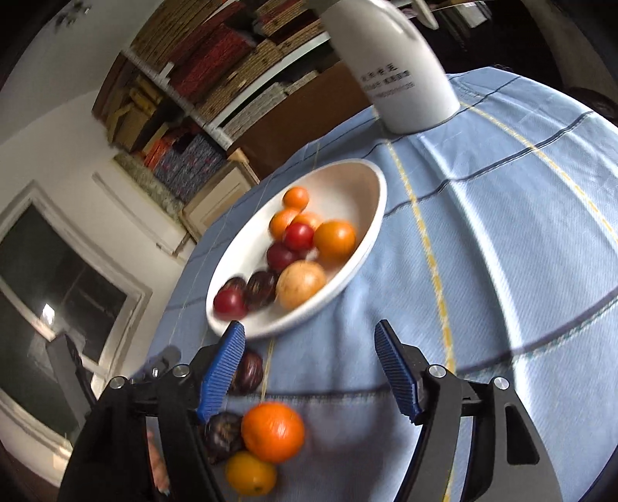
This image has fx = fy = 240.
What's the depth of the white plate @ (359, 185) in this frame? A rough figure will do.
10 inches
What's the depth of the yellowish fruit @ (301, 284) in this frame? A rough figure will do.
7 inches
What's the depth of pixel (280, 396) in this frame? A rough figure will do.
7 inches
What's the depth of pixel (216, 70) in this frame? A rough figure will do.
30 inches
